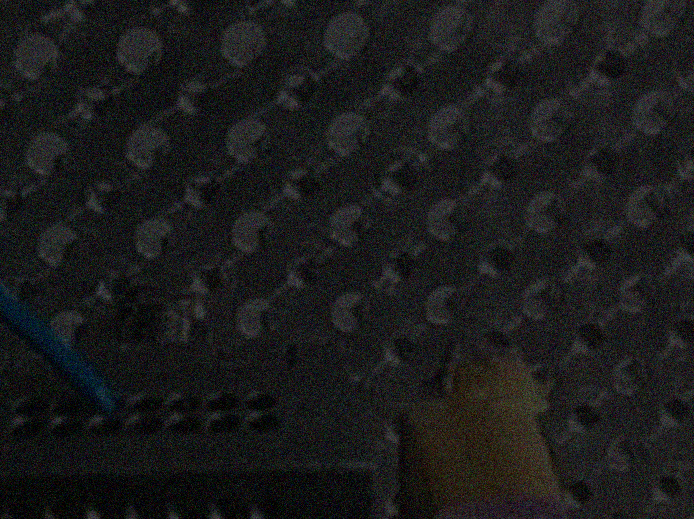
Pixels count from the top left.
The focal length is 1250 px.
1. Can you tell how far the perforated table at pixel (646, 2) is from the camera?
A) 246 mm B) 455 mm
A) 246 mm
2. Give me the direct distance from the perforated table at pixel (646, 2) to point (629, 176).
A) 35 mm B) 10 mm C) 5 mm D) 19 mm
A) 35 mm
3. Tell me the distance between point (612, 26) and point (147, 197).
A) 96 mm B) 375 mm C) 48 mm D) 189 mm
A) 96 mm
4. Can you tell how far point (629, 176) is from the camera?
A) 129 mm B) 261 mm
B) 261 mm
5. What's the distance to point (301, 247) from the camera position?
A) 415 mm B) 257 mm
B) 257 mm
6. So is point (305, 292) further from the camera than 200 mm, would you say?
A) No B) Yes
B) Yes
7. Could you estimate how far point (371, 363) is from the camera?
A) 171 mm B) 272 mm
B) 272 mm
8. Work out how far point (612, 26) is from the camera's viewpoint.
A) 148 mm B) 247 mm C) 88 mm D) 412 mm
B) 247 mm
